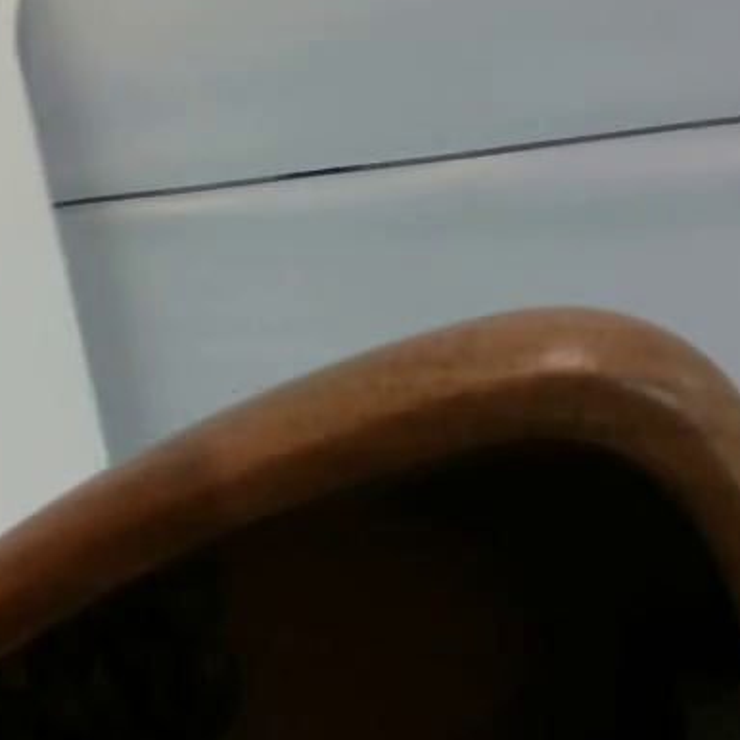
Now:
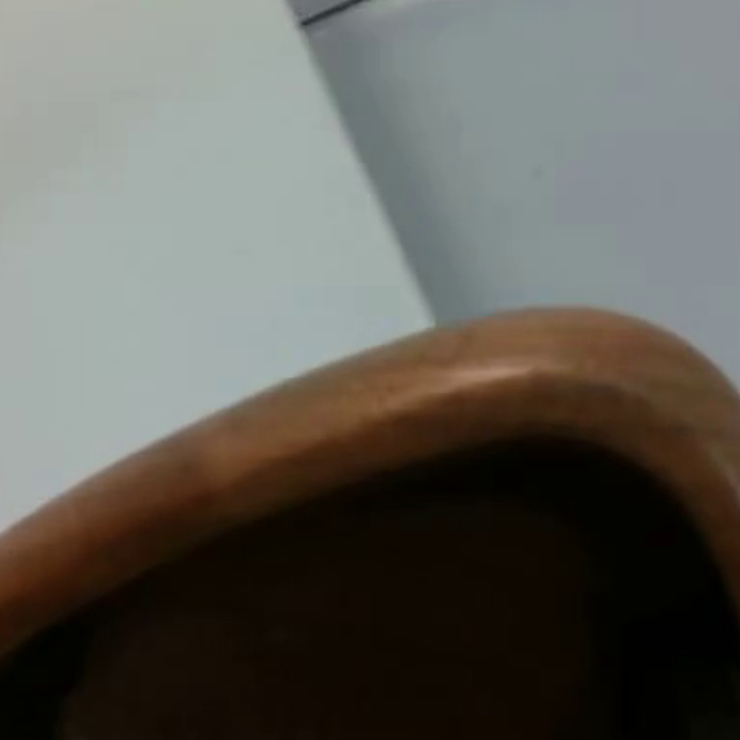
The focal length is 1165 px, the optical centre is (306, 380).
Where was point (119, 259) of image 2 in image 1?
out of view
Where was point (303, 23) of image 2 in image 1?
[57, 205]
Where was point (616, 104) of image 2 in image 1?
[331, 340]
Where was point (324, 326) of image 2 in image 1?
[30, 497]
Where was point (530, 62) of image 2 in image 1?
[262, 288]
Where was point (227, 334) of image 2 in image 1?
out of view
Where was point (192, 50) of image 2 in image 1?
out of view
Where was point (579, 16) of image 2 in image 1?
[312, 260]
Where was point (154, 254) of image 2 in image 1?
out of view
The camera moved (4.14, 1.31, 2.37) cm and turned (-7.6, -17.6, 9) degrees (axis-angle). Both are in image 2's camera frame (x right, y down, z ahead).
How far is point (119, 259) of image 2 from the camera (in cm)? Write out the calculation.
Match in image 1: out of view, so can't triangulate
Depth by eye ≈ 49.2 cm
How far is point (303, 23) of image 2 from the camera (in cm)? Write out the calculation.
Match in image 1: (57, 205)
Lens distortion: small
Corrected for the turn = (57, 205) rotated by (7.6, 17.6, -9) degrees = (379, 61)
Parallax in x = 379 − 303 = 76 px
Pixels from centre = 379 − 306 = 73 px
Depth = (focal length × move right − pixels from centre × move ahead) ÷ parallax = (1165 × 4.14 − 73 × 2.37) ÷ 76 = (4823.1 − 173.01) ÷ 76 = 4650.09 ÷ 76 = 61.2 cm
